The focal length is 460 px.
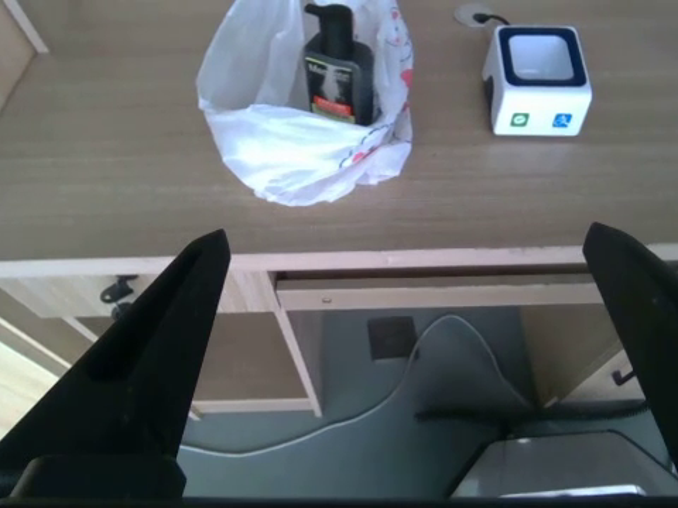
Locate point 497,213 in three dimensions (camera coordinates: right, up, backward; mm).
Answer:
(155, 38, -451)

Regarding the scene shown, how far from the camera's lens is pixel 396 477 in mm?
957

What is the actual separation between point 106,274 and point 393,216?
0.916 ft

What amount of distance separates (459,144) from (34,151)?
1.514ft

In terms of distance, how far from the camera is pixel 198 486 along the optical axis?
98.2 cm

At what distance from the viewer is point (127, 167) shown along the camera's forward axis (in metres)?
0.507

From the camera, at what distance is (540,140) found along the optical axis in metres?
0.508

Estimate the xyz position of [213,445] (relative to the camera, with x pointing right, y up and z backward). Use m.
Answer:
(-0.269, -0.415, -1.020)

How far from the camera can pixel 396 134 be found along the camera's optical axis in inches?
18.36

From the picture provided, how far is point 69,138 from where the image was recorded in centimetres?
53.5

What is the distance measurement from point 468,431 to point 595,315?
0.393m

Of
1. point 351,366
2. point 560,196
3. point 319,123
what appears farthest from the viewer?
point 351,366

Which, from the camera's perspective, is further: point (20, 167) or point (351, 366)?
point (351, 366)

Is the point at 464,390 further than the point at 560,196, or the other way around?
the point at 464,390

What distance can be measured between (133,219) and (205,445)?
28.34 inches

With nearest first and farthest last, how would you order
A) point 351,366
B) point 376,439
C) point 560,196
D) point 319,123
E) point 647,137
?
point 319,123 < point 560,196 < point 647,137 < point 376,439 < point 351,366

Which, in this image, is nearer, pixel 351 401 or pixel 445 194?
pixel 445 194

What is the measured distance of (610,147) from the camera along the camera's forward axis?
1.635 ft

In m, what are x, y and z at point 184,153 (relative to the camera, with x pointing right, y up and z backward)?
(-0.165, 0.108, -0.515)

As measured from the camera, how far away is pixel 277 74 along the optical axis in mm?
553

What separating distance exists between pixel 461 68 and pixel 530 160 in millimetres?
171

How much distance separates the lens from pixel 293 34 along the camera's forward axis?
1.952 ft

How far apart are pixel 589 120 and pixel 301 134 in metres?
0.337
